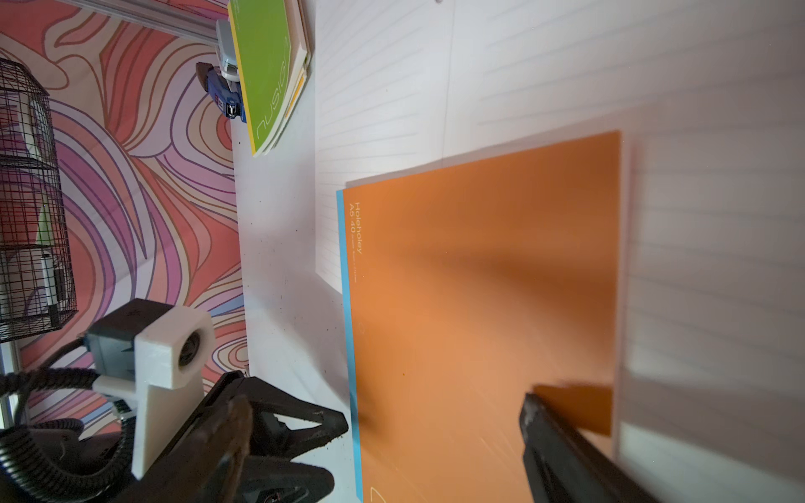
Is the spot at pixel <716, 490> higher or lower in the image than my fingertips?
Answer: Lower
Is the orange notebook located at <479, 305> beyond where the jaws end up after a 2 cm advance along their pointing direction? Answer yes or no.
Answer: Yes
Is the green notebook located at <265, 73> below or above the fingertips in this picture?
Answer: Above
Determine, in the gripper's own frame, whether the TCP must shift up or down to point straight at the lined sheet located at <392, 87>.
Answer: up
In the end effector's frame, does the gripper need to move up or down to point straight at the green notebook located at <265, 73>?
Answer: up
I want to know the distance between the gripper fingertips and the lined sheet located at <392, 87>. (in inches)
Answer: 5.6
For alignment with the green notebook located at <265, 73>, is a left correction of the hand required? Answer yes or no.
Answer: Yes
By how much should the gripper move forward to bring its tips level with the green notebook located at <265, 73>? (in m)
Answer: 0.280
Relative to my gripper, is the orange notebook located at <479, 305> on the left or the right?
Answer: right
